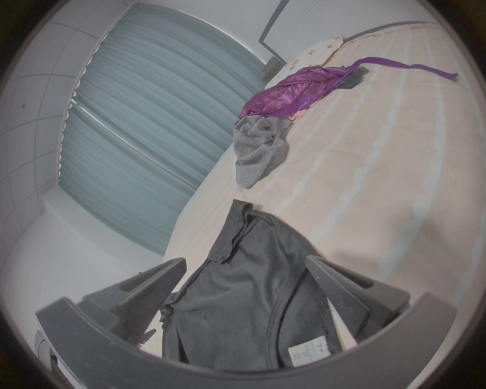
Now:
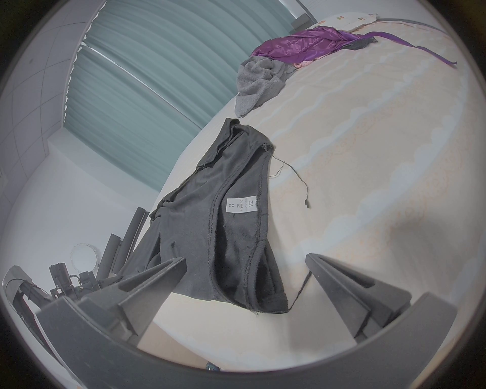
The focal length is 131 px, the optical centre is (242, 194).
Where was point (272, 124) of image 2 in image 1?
[303, 214]
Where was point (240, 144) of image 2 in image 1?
[267, 244]
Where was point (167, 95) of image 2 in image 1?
[158, 158]
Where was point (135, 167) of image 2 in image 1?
[132, 231]
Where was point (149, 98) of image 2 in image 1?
[141, 162]
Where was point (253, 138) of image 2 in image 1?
[286, 239]
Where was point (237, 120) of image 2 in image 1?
[250, 203]
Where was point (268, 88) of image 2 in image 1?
[274, 155]
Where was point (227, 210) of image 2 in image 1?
[291, 359]
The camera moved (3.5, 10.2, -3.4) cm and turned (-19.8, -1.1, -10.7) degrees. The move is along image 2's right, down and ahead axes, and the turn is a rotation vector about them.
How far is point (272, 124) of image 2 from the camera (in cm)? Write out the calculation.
In image 1: (303, 214)
Lens distortion: too large to triangulate
Depth by eye ≈ 20.3 cm
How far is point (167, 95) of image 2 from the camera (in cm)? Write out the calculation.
In image 1: (158, 158)
Lens distortion: too large to triangulate
Depth by eye ≈ 117.9 cm
